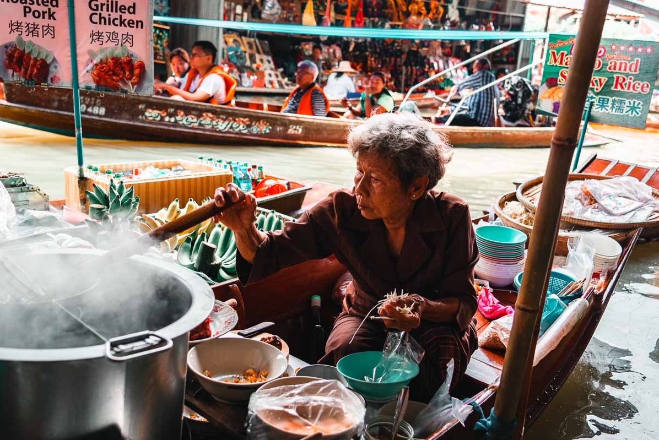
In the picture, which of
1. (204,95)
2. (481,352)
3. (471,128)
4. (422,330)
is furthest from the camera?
(471,128)

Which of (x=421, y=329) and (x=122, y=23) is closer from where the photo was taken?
(x=421, y=329)

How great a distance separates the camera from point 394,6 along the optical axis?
1466cm

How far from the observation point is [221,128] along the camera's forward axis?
8038 millimetres

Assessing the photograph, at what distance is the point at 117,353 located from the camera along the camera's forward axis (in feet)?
3.22

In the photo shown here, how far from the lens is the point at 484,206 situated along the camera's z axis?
6.77m

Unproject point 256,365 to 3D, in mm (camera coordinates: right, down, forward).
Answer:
(-217, 433, 1639)

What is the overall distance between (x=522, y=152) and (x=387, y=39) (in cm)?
714

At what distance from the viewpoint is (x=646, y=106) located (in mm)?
4859

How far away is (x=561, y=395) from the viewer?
3.12m

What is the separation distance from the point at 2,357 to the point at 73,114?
7.40 m

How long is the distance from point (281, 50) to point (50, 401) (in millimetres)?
13956

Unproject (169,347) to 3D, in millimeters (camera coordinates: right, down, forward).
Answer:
(-300, 240, 1033)

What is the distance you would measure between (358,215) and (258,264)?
40cm

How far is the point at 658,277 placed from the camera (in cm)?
501

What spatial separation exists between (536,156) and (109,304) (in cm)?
948

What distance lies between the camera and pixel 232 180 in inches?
162

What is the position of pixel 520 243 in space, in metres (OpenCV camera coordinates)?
(1.12, 0.14, 3.24)

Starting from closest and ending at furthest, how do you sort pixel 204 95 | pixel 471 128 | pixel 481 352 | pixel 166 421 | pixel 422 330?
pixel 166 421
pixel 422 330
pixel 481 352
pixel 204 95
pixel 471 128

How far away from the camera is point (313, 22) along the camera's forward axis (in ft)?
42.7

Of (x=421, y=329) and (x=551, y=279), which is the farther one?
(x=551, y=279)

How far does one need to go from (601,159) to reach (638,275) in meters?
1.66

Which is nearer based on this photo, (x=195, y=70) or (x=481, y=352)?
(x=481, y=352)
